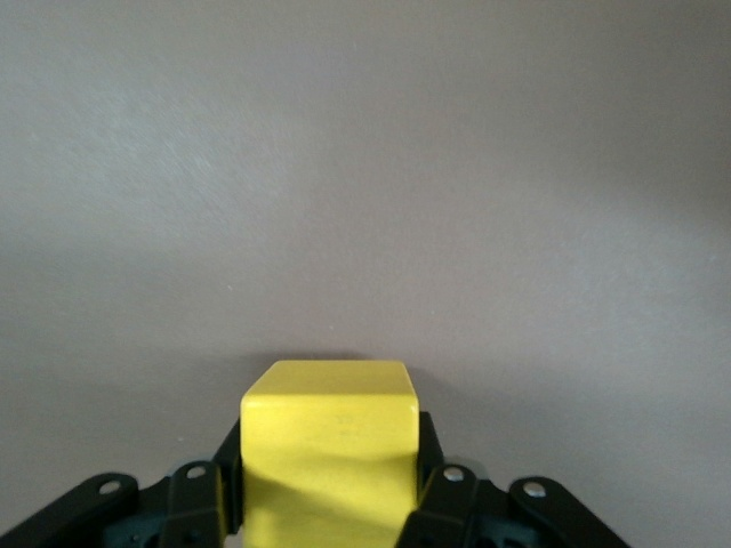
Operator: Could you estimate how far the block near [329, 445] is from the camera? Report lengths in cm. Answer in a sentence.
Robot: Along the camera's viewing axis, the block near [329, 445] is 13.1 cm out.
Operator: distance camera the spot at pixel [70, 161]
Report lengths in cm. Answer in a sentence.
Robot: The spot at pixel [70, 161] has a depth from the camera of 18.3 cm.
Operator: What is the depth value of the spot at pixel [348, 91]? Report lengths in cm. Answer in a sentence.
Robot: The estimated depth of the spot at pixel [348, 91] from the camera is 18.8 cm.
Operator: What distance separates the spot at pixel [706, 444] from the block near [329, 445]? Report lengths in cm. Answer in a sentence.
Robot: The distance separating the spot at pixel [706, 444] and the block near [329, 445] is roughly 17.6 cm.
Operator: How far is the spot at pixel [543, 87] from where the picture was taken? Report lengths in cm. Answer in a sentence.
Robot: The depth at the spot at pixel [543, 87] is 19.2 cm.
